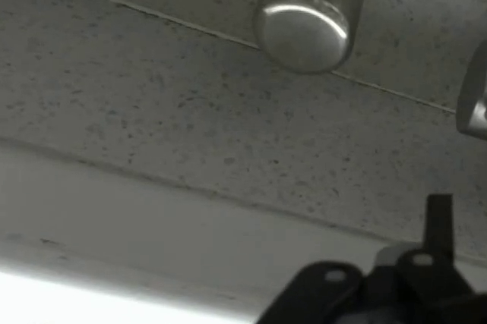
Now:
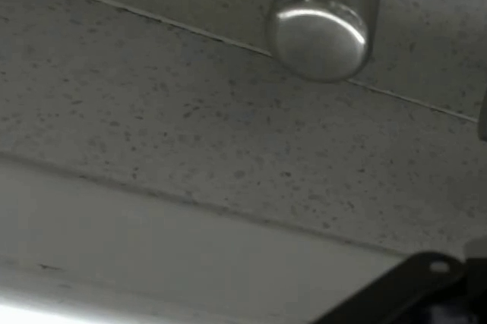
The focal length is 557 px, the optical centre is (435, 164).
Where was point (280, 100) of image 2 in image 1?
[271, 92]
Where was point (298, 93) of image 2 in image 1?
[288, 86]
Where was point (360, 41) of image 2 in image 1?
[342, 36]
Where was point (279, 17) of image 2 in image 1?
[266, 12]
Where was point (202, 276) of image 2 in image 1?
[192, 253]
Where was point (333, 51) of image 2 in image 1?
[316, 45]
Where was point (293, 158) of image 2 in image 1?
[281, 146]
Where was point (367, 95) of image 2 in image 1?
[354, 88]
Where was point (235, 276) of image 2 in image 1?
[222, 254]
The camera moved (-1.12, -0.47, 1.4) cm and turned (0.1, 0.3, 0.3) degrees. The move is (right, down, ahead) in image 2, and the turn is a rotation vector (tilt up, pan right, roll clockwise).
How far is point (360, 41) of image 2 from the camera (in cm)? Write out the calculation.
Same point in image 1: (342, 36)
Lens distortion: small
With the camera's turn undone = (342, 36) rotated by (-0.1, -0.3, -0.3) degrees = (338, 37)
Shift in x = 338 - 360 = -22 px
Pixels from centre = 338 - 435 = -97 px
Depth = (focal length * move right - pixels from centre * move ahead) / shift = (557 * (-1.12) - (-97) * 1.4) / (-22) = (-623.84 - (-135.8)) / (-22) = -488.04 / (-22) = 22.2 cm
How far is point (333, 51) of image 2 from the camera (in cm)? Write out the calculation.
Same point in image 1: (316, 45)
Lens distortion: small
With the camera's turn undone = (316, 45) rotated by (-0.1, -0.3, -0.3) degrees = (312, 47)
Shift in x = 312 - 333 = -21 px
Pixels from centre = 312 - 435 = -123 px
Depth = (focal length * move right - pixels from centre * move ahead) / shift = (557 * (-1.12) - (-123) * 1.4) / (-21) = (-623.84 - (-172.2)) / (-21) = -451.64 / (-21) = 21.5 cm
